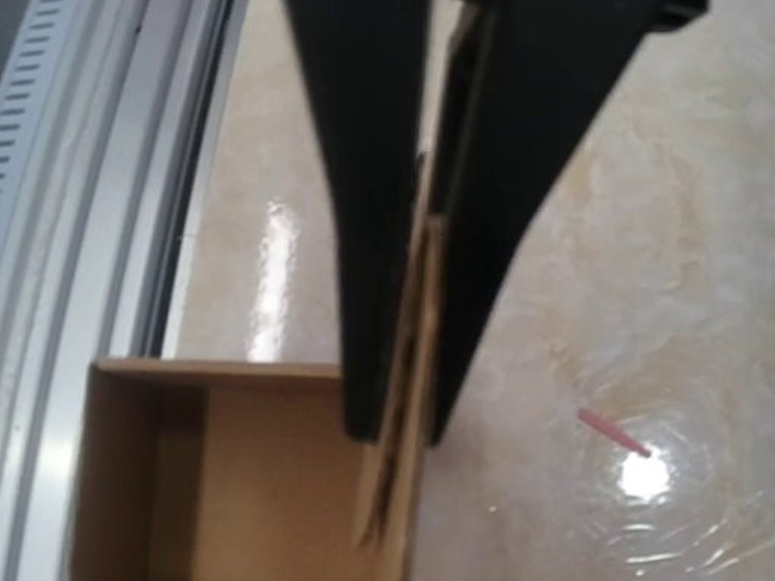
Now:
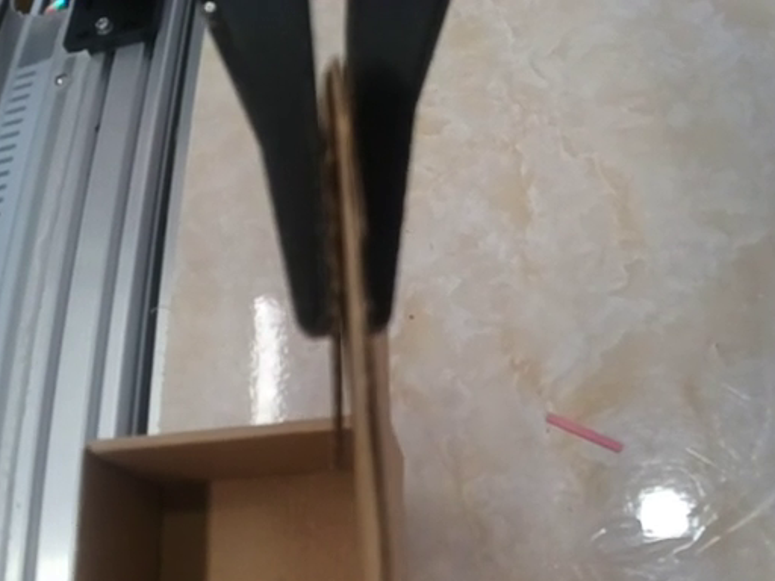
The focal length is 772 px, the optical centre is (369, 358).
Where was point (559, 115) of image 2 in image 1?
[633, 91]
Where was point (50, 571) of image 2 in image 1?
[45, 499]
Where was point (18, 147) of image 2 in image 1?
[52, 40]
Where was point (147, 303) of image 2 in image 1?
[173, 228]
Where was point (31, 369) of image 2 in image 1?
[43, 284]
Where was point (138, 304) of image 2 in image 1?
[163, 229]
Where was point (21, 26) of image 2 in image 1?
out of view
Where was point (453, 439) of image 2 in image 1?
[480, 421]
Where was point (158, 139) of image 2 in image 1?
[202, 52]
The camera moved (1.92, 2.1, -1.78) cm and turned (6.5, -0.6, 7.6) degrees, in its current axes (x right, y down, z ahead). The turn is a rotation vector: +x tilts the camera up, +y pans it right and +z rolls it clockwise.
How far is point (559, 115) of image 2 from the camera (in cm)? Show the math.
In image 1: (633, 91)
Lens distortion: too large to triangulate
Estimated depth: about 39.5 cm
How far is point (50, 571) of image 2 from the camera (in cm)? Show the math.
In image 1: (45, 499)
Lens distortion: too large to triangulate
Estimated depth: about 35.6 cm
